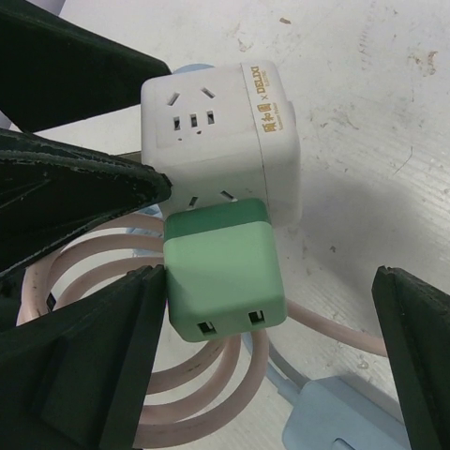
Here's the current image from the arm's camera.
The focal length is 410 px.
(1) To center the gripper on the plug at column 218, row 138, go left or right?
Solution: left
(2) What is the projected distance from the fingertips to the plug at column 218, row 138 along the approach direction, in centimeters?
Solution: about 3.5 cm
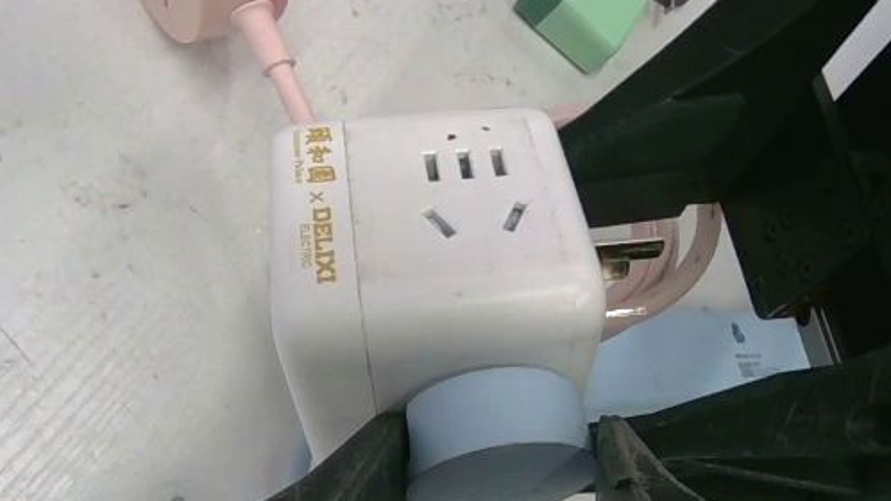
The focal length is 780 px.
(3) To center the gripper on the white adapter at column 435, row 271, go left or right?
Solution: left
(4) What is the projected distance from the fingertips to the white adapter at column 435, row 271 along the approach direction, in centimeters?
Solution: about 1.2 cm
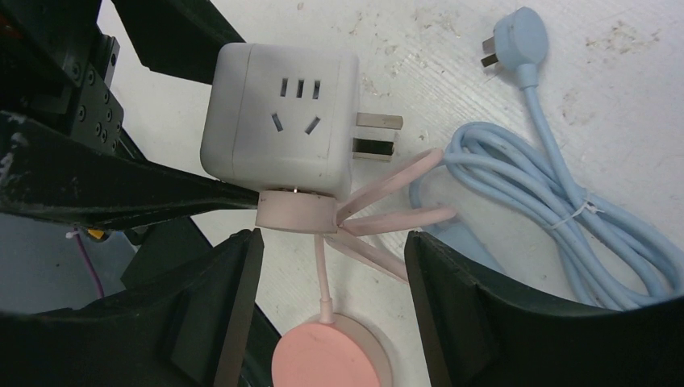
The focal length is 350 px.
(5) To center the gripper on the white cube socket, go left or right?
Solution: left
(6) What is the projected distance from the fingertips to the white cube socket along the approach direction, in centimeters?
Solution: about 3.0 cm
